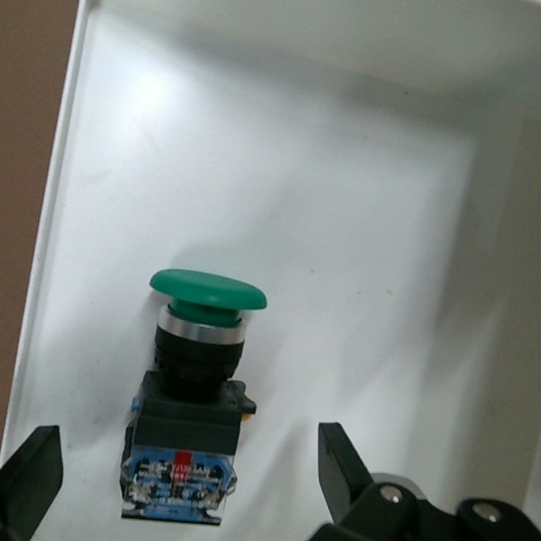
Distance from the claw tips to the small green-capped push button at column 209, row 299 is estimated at 6 cm.
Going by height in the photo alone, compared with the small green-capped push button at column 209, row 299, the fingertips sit lower.
